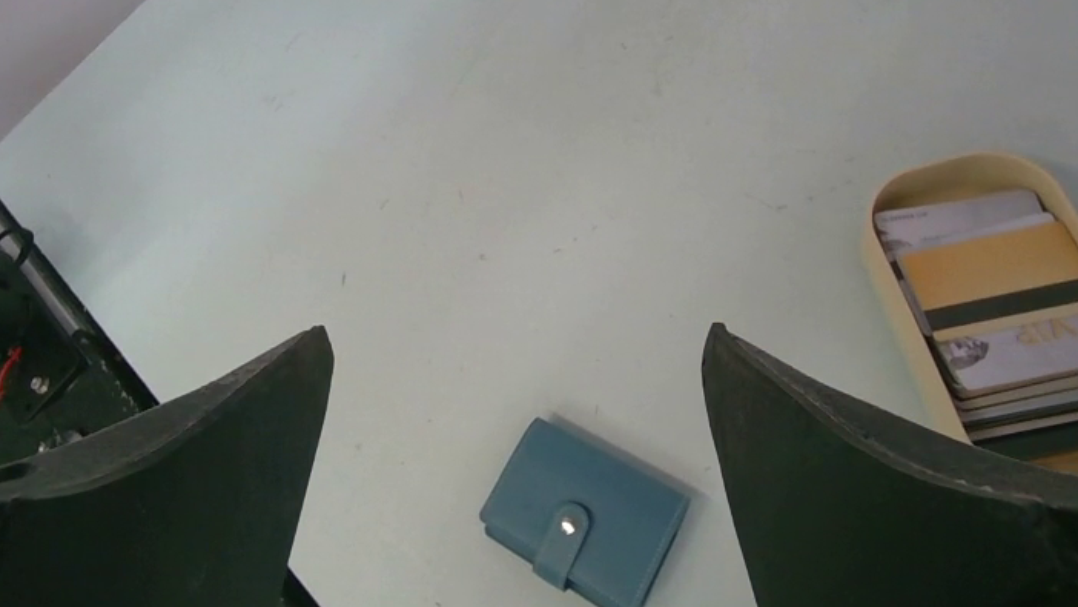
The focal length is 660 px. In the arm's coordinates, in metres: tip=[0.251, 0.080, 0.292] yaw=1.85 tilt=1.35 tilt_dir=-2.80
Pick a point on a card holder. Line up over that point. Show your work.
Card holder: at (581, 514)
Spot straight below the gripper: (643, 492)
Gap right in the image ≈ -0.036 m
Gap up in the image ≈ -0.012 m
Image right, in the arm's axes = (cos(yaw), sin(yaw)) = (cos(1.85), sin(1.85)) = (-0.276, 0.961)
Image up, in the arm's axes = (-sin(yaw), cos(yaw)) = (-0.961, -0.276)
Move = gap right · image right + gap up · image up = -0.036 · (-0.276, 0.961) + (-0.012) · (-0.961, -0.276) = (0.021, -0.031) m
Target = tip + move = (0.251, 0.080) + (0.021, -0.031) = (0.272, 0.049) m
Distance to move = √(0.021² + (-0.031)²) = 0.037 m
Lined up before the move (within 0.02 m)? 0.037 ≥ 0.02, so no
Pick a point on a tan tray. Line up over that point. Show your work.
Tan tray: at (974, 175)
Spot straight below the gripper: (643, 492)
Gap right in the image ≈ 0.211 m
Gap up in the image ≈ 0.168 m
Image right, in the arm's axes = (cos(yaw), sin(yaw)) = (cos(1.85), sin(1.85)) = (-0.276, 0.961)
Image up, in the arm's axes = (-sin(yaw), cos(yaw)) = (-0.961, -0.276)
Move = gap right · image right + gap up · image up = 0.211 · (-0.276, 0.961) + 0.168 · (-0.961, -0.276) = (-0.220, 0.156) m
Target = tip + move = (0.251, 0.080) + (-0.220, 0.156) = (0.031, 0.236) m
Distance to move = √((-0.220)² + 0.156²) = 0.270 m
Lined up before the move (within 0.02 m)? 0.270 ≥ 0.02, so no
